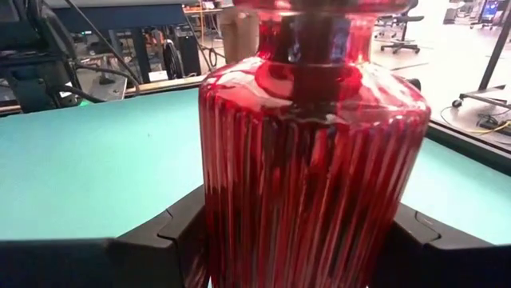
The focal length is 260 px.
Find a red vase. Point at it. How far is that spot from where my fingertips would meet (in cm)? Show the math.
Where the fingertips would meet: at (285, 189), depth ≈ 10.9 cm
Red vase: at (314, 119), depth ≈ 5.0 cm
Forward = object depth - fingertip depth = 5.0 - 10.9 = -5.9 cm
Right of the fingertips ≈ 0.0 cm
Down from the fingertips ≈ -2.3 cm
Straight-line distance = sqrt(forward^2 + right^2 + down^2) = sqrt((-5.9)^2 + 0.0^2 + (-2.3)^2) = 6.3 cm
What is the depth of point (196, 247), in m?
0.075
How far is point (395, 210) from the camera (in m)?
0.067
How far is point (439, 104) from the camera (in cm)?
251.6
